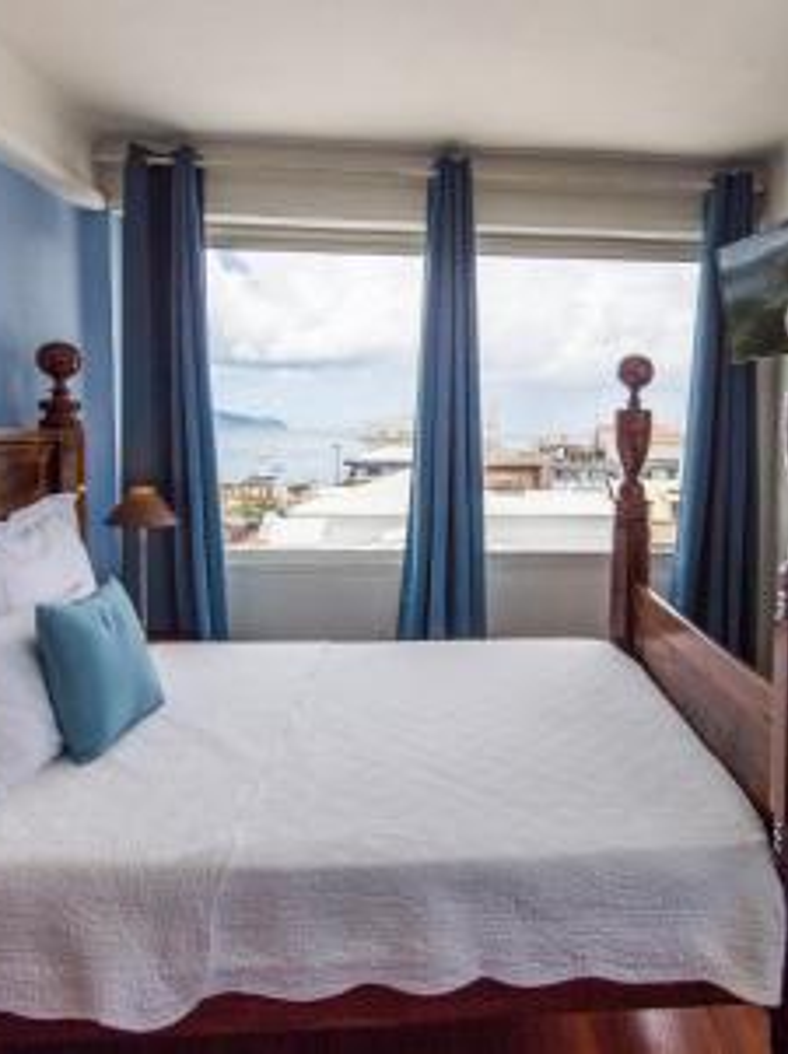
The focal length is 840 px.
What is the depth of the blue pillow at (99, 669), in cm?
178.5
